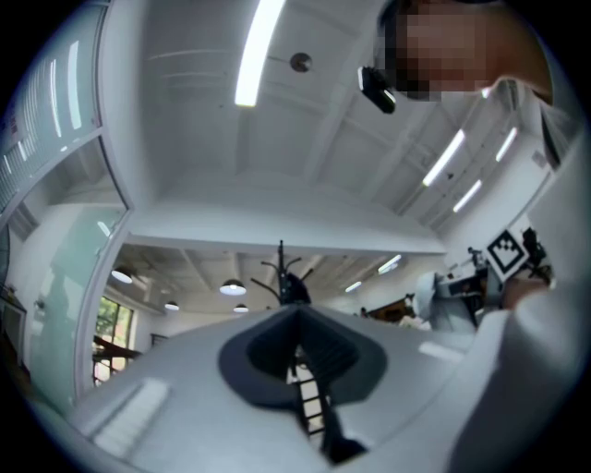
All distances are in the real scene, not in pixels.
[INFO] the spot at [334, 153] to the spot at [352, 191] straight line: 1.1 m
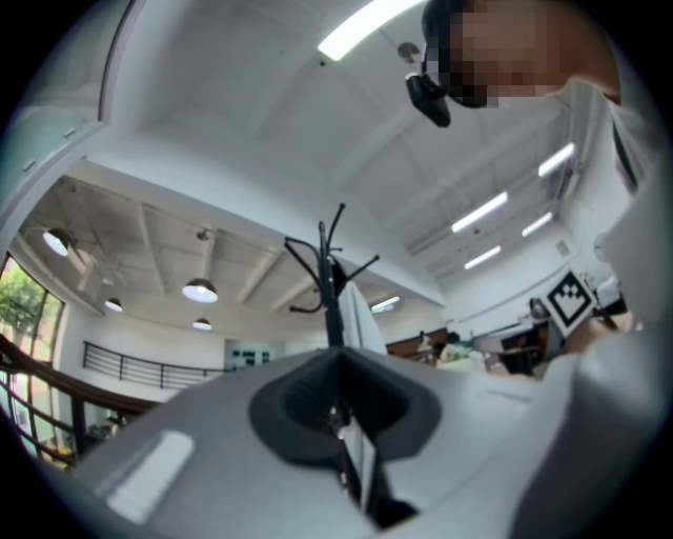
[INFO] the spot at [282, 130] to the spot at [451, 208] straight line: 3.8 m
